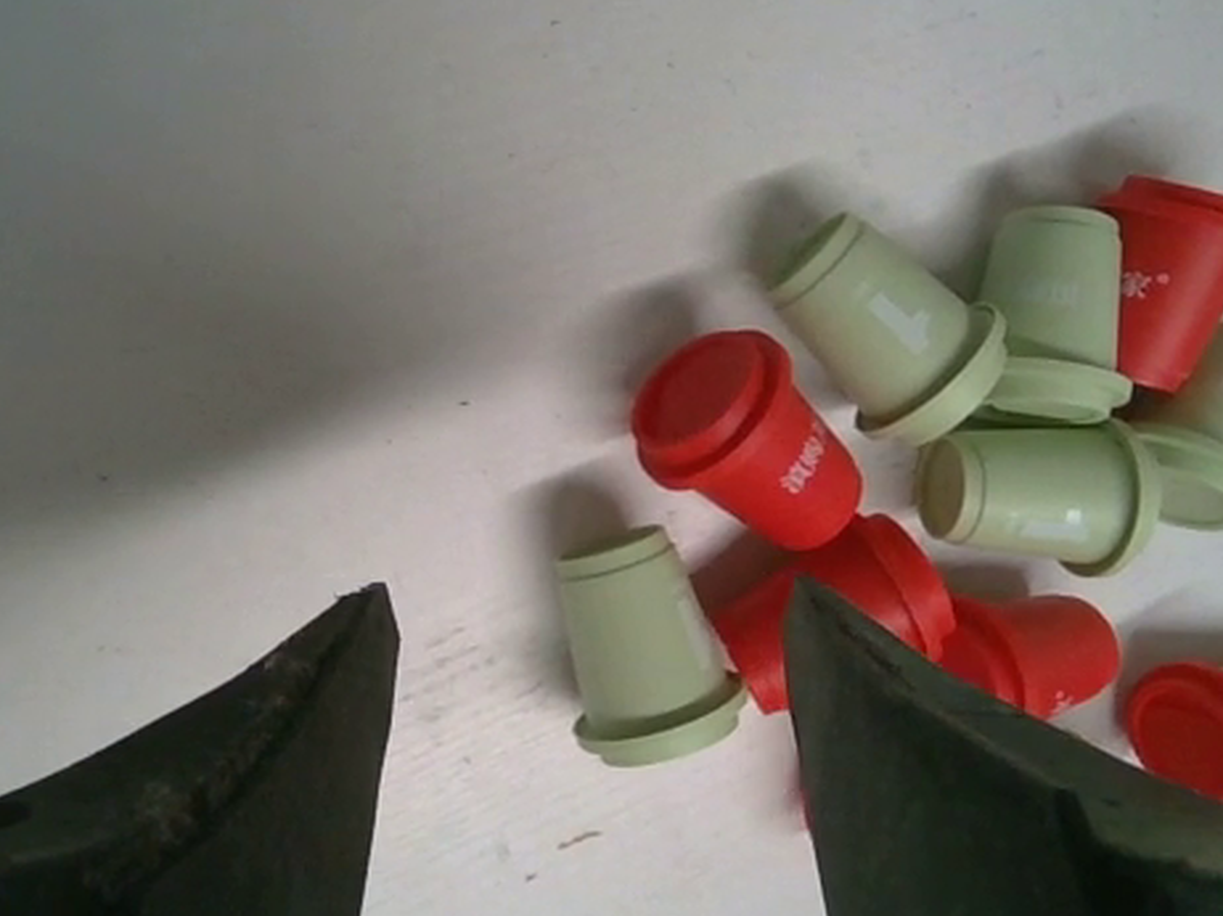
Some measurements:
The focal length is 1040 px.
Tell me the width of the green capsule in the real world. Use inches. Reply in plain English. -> I'd say 1.1 inches.
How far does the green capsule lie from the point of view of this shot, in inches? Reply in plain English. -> 8.0 inches or so.
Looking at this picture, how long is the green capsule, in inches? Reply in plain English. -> close to 1.7 inches
